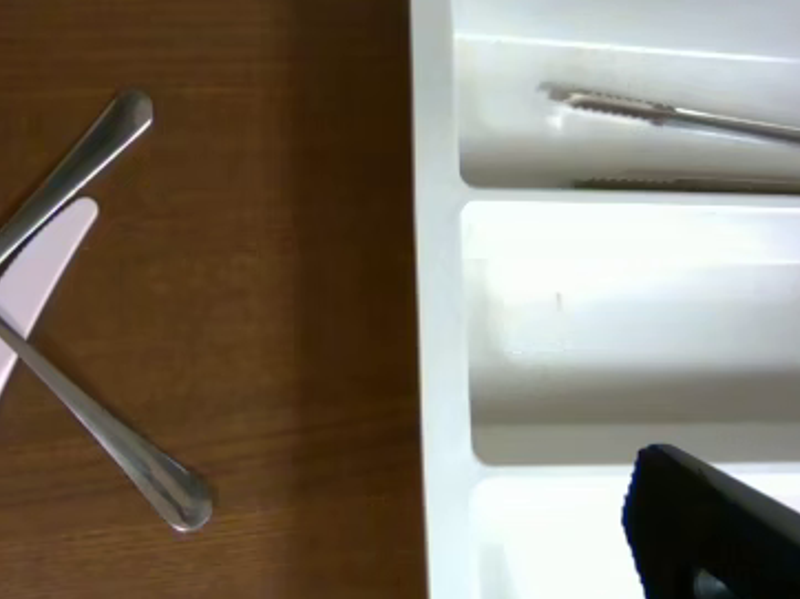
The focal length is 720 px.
Suppose the picture is reflected across a vertical line. Would the thin metal handle seen at column 171, row 487 then sit to the left or right of the pale pink utensil seen at column 23, row 288?
left
Pushing it toward the image centre, which direction does the pale pink utensil seen at column 23, row 288 go: left or right?
right
If a loop walks image rows from top to bottom, which of the pale pink utensil seen at column 23, row 288 or the thin metal handle seen at column 171, row 487 does it hit last?
the thin metal handle
